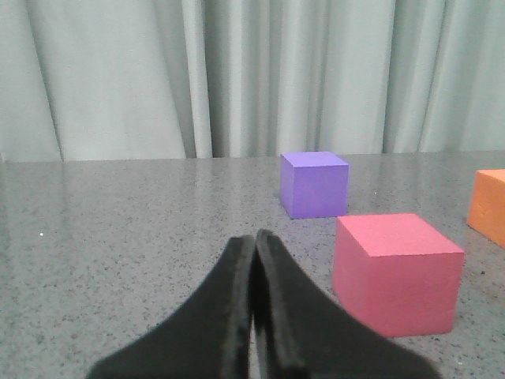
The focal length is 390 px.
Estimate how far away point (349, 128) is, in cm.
69.2
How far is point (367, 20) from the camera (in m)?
0.634
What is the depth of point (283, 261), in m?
0.105
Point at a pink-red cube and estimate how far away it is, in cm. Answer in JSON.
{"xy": [397, 268], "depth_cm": 23.5}
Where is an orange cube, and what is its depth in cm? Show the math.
Position in the image: (486, 213)
Edge pixels: (486, 170), (486, 236)
Span in the image = 236 − 170 = 66 px
Actual span ≈ 6.5 cm
Distance = focal length × actual span ÷ span in the image = 390 × 6.5 ÷ 66 = 38.4 cm
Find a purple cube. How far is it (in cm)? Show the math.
Position in the image: (314, 177)
Edge pixels: (280, 185), (347, 185)
Span in the image = 347 − 280 = 67 px
Actual span ≈ 7.7 cm
Distance = focal length × actual span ÷ span in the image = 390 × 7.7 ÷ 67 = 44.8 cm
